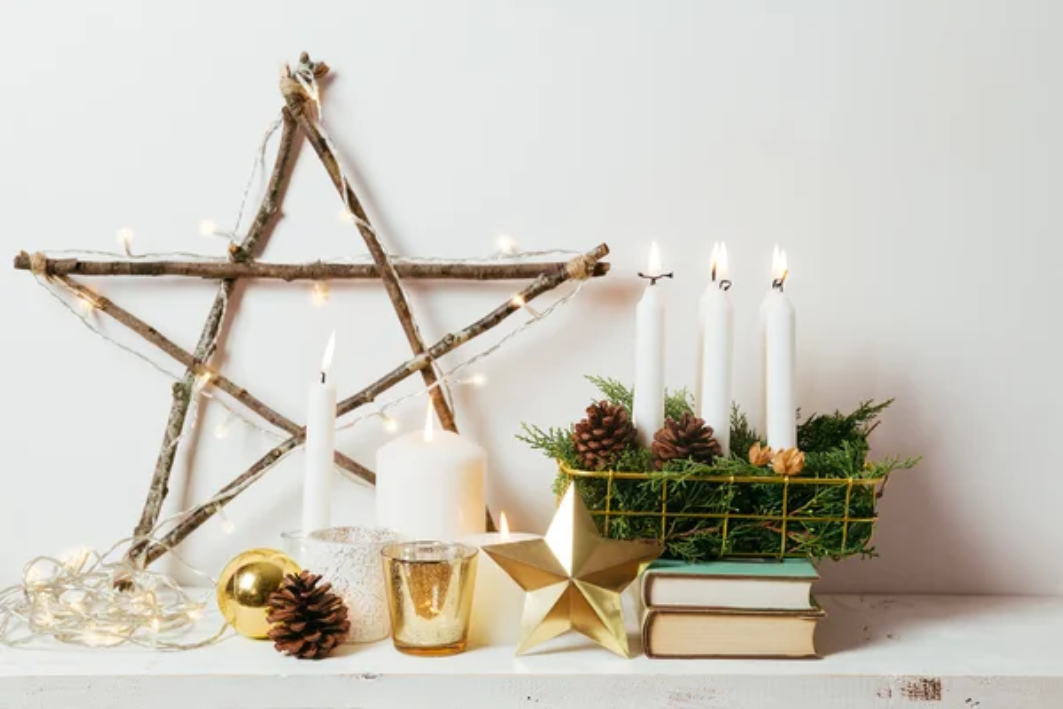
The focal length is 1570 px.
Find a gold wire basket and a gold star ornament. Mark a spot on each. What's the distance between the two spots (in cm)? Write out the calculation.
Gold wire basket: at (734, 511), depth: about 124.4 cm
Gold star ornament: at (573, 578), depth: about 121.6 cm
Gap across the image: about 13.7 cm
Depth gap = 124.4 - 121.6 = 2.8 cm
Total distance = sqrt(gap across the image^2 + depth gap^2) = sqrt(13.7^2 + 2.8^2) = 14.0 cm
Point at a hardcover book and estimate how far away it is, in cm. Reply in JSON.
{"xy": [729, 633], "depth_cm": 121.2}
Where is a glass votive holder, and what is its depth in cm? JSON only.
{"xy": [431, 596], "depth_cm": 119.9}
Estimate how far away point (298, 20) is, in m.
1.452
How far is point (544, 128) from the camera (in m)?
1.453
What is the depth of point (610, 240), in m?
1.450
